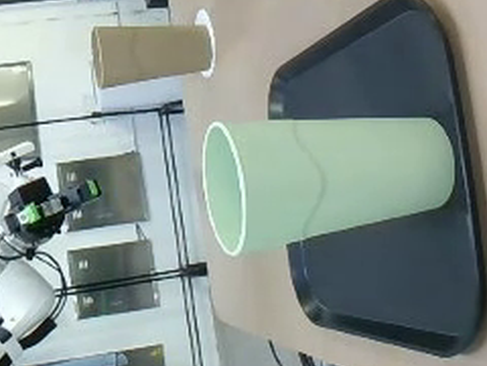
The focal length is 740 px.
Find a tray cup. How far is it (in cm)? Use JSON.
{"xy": [333, 181], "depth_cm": 45.0}
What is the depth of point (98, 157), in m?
4.188
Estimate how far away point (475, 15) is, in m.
0.431
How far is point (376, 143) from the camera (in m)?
0.466
